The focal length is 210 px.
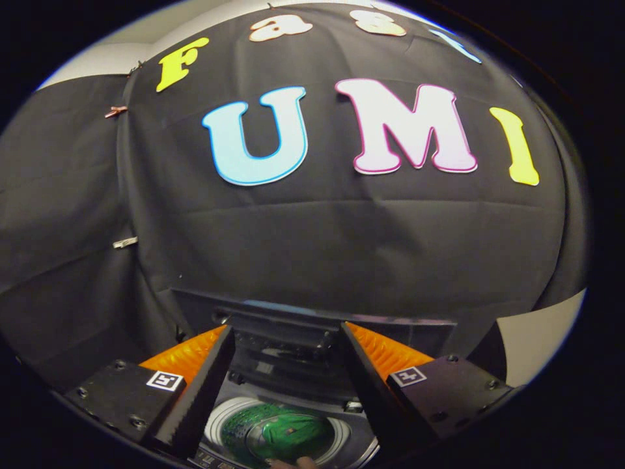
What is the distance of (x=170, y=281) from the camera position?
71.5 centimetres

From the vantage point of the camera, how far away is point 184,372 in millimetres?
68

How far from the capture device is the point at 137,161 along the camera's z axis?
1.939ft

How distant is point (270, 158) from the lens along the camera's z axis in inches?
20.63

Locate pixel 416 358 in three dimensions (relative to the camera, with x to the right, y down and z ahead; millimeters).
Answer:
(60, 76, 87)

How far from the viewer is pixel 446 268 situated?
501mm

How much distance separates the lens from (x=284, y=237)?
0.578 meters

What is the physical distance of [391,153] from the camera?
464 millimetres

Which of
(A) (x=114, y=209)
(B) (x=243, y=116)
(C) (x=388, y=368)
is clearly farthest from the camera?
(A) (x=114, y=209)

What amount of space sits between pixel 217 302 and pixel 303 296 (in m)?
0.429

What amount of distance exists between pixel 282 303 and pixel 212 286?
26.8 cm

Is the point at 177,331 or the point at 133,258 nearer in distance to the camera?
the point at 133,258

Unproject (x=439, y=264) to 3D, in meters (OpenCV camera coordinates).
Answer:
(0.351, 0.089, 0.504)

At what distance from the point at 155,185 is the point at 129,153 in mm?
273

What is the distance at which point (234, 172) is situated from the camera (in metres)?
0.551

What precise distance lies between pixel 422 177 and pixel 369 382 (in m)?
0.518

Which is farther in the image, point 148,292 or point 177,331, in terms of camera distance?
point 177,331

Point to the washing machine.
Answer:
(281,397)
